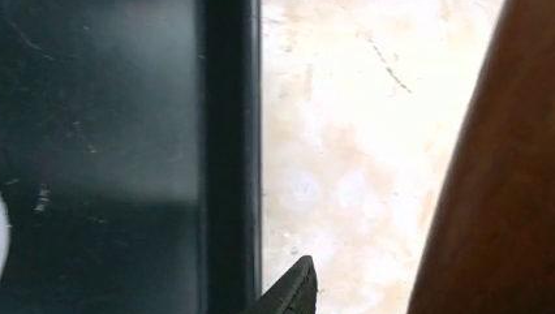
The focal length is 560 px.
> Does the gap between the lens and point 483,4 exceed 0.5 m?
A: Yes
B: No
B
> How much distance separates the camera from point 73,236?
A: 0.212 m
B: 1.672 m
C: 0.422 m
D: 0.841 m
A
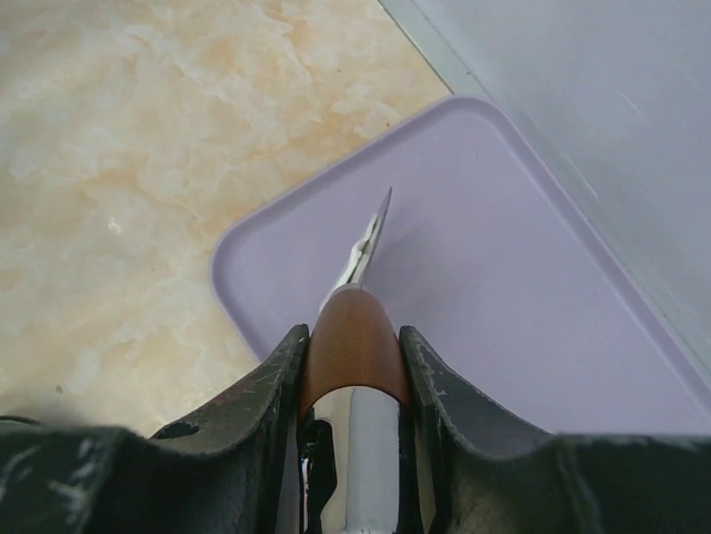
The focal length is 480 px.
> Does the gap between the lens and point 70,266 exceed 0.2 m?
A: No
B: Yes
B
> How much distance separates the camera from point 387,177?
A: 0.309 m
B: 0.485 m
A
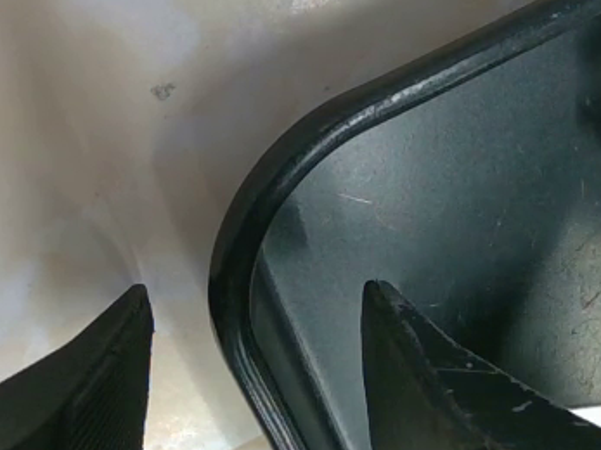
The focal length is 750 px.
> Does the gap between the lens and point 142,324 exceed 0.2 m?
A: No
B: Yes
A
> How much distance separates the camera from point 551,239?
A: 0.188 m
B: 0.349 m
A
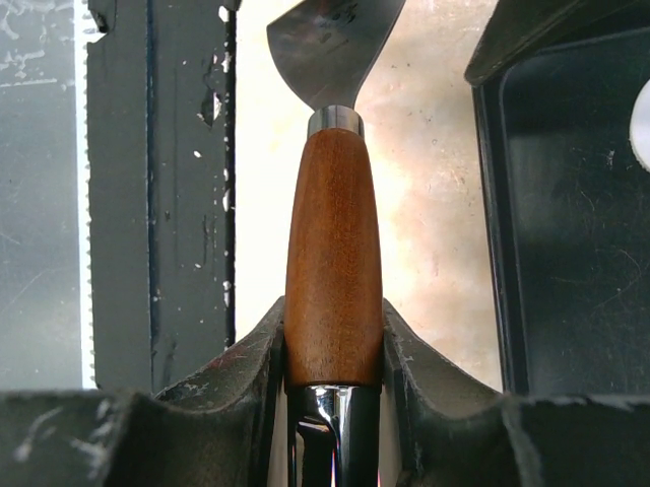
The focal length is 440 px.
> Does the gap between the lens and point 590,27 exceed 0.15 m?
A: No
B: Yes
B
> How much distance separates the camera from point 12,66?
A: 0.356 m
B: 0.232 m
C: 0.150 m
A
